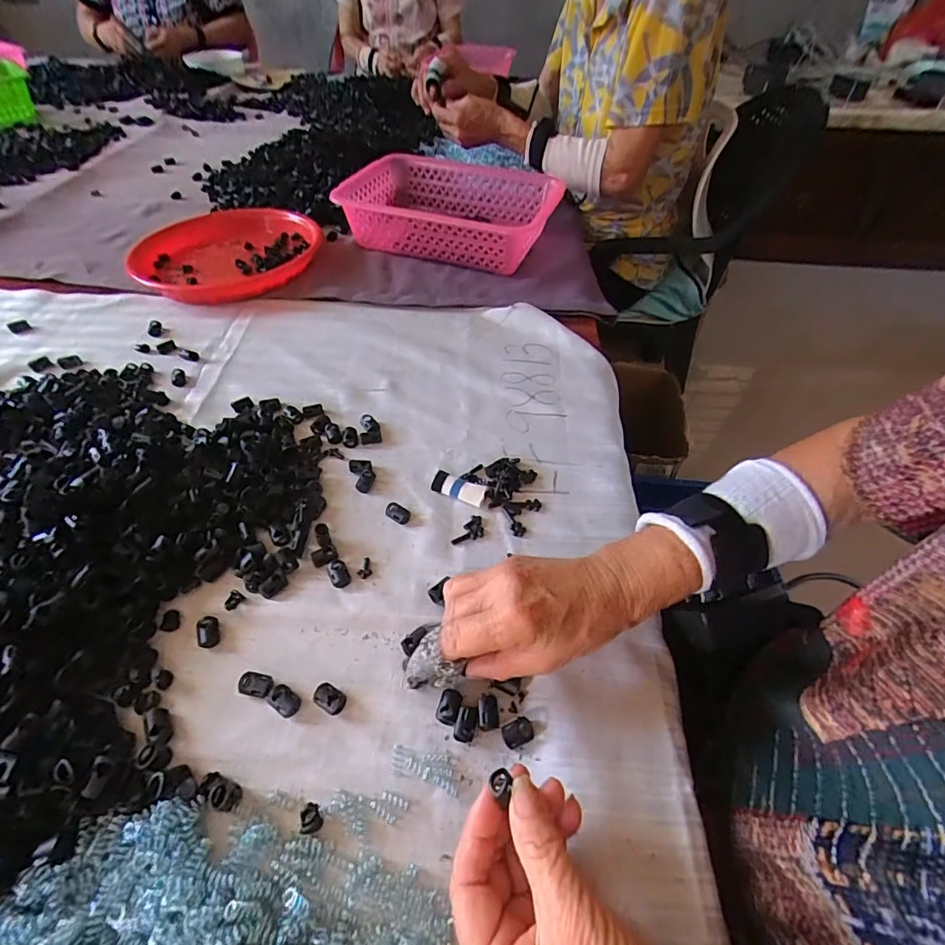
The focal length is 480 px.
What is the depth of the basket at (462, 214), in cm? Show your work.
Edge pixels: (333, 188), (543, 230)
Actual size ≈ 29.5 cm
Size in pixels = √((543 − 333)² + (230 − 188)²) = 214 px
Depth = focal length × actual size ÷ size in pixels = 480 × 29.5 ÷ 214 = 66.2 cm
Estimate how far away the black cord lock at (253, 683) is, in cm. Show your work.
Edge pixels: (238, 680), (272, 689)
Actual size ≈ 2.3 cm
Size in pixels = √((272 − 238)² + (689 − 680)²) = 35 px
Depth = focal length × actual size ÷ size in pixels = 480 × 2.3 ÷ 35 = 31.5 cm
